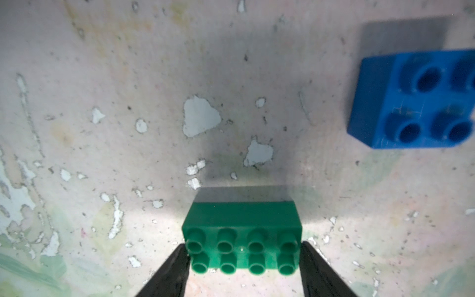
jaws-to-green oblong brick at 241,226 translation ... Right 0.0 cm; up 1.8 cm; back 0.1 cm
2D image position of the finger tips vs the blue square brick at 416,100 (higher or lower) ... Lower
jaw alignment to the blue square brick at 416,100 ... Right 6.5 cm; up 7.7 cm
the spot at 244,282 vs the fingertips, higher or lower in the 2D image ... Lower
